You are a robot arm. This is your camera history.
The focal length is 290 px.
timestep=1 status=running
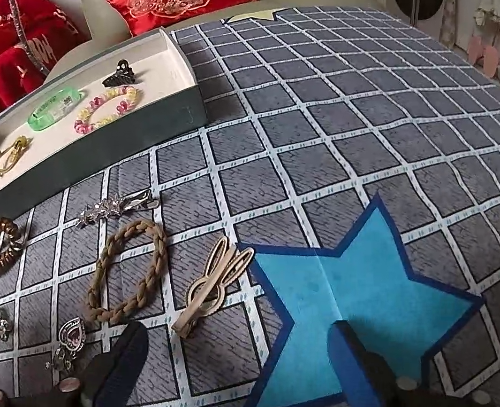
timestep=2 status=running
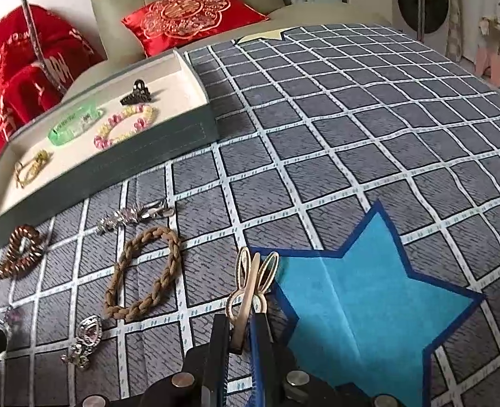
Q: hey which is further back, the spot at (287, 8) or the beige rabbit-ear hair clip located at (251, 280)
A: spot at (287, 8)
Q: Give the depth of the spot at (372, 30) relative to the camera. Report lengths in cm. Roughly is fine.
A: 40
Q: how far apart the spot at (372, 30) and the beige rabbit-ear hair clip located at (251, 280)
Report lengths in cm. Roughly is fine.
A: 48
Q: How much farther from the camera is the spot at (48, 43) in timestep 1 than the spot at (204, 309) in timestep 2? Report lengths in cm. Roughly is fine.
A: 71
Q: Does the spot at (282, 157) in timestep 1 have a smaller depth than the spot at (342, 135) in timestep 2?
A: Yes
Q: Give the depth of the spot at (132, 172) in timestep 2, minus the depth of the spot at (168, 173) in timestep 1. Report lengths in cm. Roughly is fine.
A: 3
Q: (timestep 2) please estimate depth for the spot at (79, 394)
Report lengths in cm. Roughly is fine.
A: 11
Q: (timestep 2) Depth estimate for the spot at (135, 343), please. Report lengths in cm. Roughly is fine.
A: 13
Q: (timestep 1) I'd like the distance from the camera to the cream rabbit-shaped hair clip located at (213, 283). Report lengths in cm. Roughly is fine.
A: 14
